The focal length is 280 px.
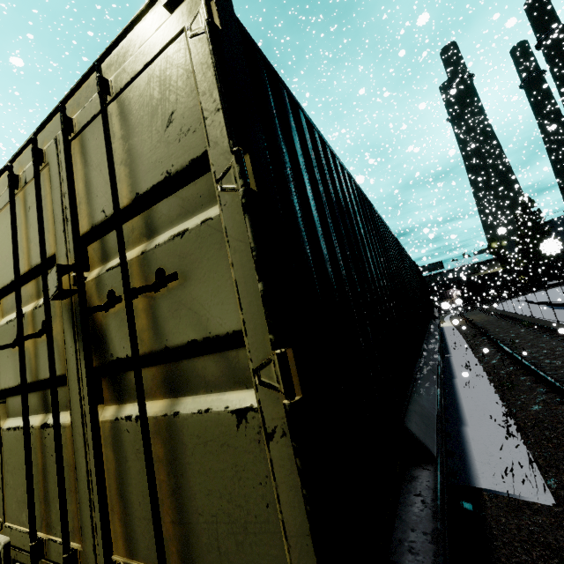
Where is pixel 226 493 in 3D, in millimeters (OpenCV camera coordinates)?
(-195, 748, 1000)

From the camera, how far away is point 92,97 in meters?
1.53

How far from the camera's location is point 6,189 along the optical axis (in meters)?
2.07

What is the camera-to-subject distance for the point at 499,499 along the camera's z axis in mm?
3432

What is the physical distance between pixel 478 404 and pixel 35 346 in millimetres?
7795

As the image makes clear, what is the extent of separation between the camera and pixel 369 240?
3.20 m

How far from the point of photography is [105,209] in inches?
57.1

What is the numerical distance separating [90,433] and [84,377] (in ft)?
0.90

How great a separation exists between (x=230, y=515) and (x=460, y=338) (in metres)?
18.0

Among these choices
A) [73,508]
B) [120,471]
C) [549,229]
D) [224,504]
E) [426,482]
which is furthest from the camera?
[549,229]

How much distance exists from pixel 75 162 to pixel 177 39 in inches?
35.7

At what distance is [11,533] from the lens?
179cm

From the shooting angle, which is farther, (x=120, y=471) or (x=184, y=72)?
(x=120, y=471)

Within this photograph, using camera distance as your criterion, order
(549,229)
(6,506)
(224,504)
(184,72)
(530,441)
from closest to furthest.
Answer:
(224,504)
(184,72)
(6,506)
(530,441)
(549,229)

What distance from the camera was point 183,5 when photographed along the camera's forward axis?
121cm

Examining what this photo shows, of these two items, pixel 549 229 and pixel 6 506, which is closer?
pixel 6 506

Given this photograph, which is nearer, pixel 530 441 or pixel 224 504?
pixel 224 504

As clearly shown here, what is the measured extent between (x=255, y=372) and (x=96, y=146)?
1489 mm

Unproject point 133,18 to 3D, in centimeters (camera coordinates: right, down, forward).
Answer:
(-72, -127, 136)

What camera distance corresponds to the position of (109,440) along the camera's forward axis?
4.42 ft

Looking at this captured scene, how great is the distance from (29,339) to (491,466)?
18.5 feet

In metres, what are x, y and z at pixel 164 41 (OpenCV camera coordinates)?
(-0.53, -1.07, 1.26)

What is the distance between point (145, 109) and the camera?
4.33ft
